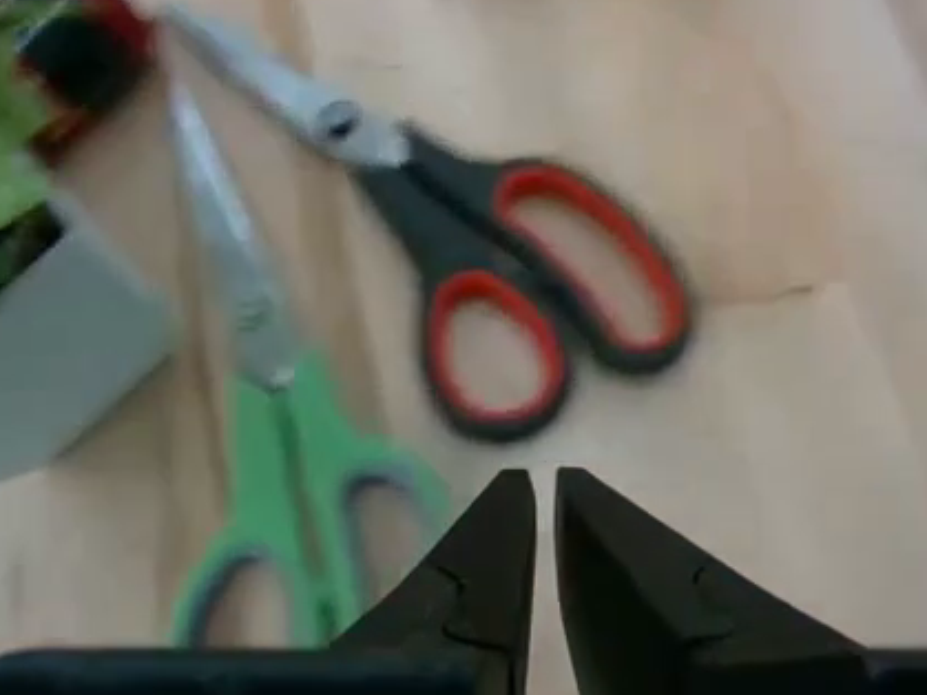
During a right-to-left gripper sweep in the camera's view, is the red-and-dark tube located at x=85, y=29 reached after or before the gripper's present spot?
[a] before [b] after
b
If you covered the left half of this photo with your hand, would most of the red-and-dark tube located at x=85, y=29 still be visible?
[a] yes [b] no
b
